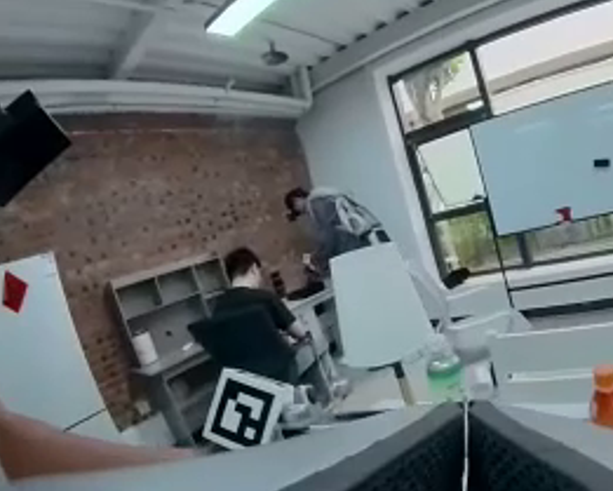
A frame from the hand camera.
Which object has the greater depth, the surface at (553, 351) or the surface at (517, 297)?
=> the surface at (517, 297)
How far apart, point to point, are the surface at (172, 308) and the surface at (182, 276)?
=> ~0.8ft
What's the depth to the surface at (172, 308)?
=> ~9.1ft
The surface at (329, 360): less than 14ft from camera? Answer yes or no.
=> yes
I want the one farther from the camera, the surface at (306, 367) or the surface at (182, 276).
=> the surface at (182, 276)
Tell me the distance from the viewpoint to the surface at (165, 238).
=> ~9.5ft
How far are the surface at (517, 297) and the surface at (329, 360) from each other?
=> ~5.4ft
